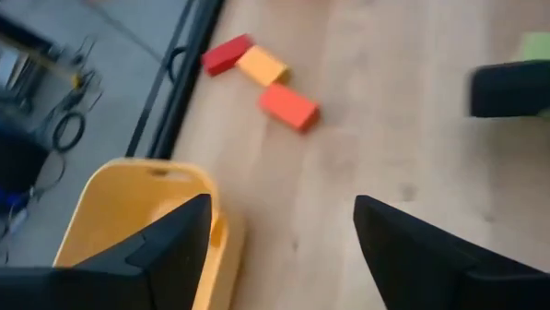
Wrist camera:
For someone being photographed and looking back at this camera, is the green block @ (536, 40) on their right or left?
Answer: left
Which side should I shove the yellow bin @ (137, 188) from, left or right, so it slides out of the frame across the more distant side edge?
Answer: left
